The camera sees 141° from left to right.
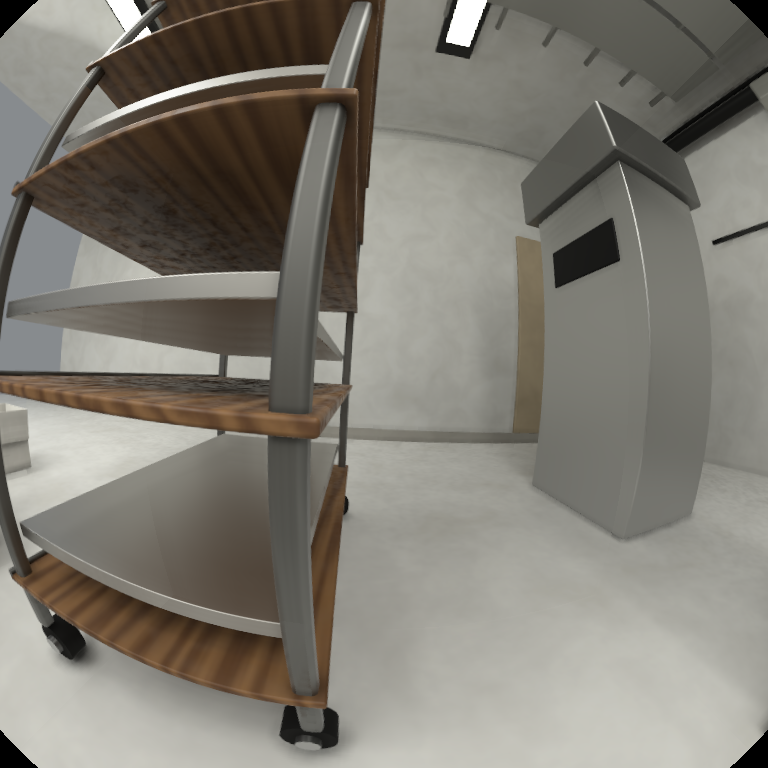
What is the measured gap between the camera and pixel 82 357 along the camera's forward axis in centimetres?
299.1

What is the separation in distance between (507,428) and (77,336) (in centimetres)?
613.7

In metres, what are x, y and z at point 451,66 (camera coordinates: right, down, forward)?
(0.731, -3.439, 2.056)

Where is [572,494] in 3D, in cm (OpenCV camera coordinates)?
(104.4, 61.2, 143.4)

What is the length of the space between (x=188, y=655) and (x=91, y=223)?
824 millimetres

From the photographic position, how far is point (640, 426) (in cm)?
101.5

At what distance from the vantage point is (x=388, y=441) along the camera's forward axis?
3269mm

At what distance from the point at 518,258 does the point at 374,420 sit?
104.12 inches

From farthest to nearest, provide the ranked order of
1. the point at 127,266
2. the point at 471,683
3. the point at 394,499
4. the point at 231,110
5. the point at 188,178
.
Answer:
the point at 127,266
the point at 394,499
the point at 471,683
the point at 188,178
the point at 231,110

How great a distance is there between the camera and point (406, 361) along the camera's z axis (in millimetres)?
3363

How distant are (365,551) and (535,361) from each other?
3.181 meters

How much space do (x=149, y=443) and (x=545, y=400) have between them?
3.054 meters

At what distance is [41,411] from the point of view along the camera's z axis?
221.8cm

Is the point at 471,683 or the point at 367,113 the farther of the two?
the point at 367,113

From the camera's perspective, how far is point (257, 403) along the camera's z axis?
301mm

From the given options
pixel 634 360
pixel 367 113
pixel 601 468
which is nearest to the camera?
pixel 367 113

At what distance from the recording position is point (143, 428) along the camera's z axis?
2.544m

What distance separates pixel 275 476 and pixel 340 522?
2.165 feet

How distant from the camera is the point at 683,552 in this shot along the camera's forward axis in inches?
29.23

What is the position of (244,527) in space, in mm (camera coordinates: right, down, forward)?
(-269, 277, 516)

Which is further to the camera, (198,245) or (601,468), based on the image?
(601,468)

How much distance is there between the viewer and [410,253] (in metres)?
3.344

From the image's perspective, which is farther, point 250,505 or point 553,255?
point 553,255
